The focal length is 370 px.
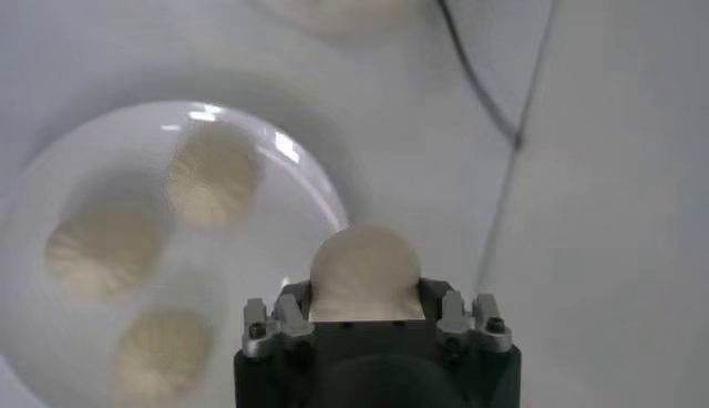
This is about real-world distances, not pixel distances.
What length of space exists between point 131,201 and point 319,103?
22.4cm

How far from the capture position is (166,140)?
14.26 inches

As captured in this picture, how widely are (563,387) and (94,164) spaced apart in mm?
693

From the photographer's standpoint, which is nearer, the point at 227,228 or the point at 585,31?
the point at 227,228

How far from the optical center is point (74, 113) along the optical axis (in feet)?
1.136

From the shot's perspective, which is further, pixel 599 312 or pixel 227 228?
pixel 599 312

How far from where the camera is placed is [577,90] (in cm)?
54.3

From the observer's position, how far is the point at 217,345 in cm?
39.7

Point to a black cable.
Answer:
(504, 122)

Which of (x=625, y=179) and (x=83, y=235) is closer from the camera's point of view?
(x=83, y=235)

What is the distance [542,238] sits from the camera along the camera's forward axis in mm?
541

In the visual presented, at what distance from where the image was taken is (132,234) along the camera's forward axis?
36.4 centimetres

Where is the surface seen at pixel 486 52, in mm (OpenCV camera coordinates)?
(176, -213, 502)

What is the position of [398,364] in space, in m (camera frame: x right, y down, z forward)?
(0.014, 0.056, 0.131)

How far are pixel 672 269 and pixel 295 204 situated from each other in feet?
2.229

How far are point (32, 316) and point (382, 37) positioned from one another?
18.45 inches

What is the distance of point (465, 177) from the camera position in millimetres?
501

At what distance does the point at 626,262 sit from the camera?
1.976 ft
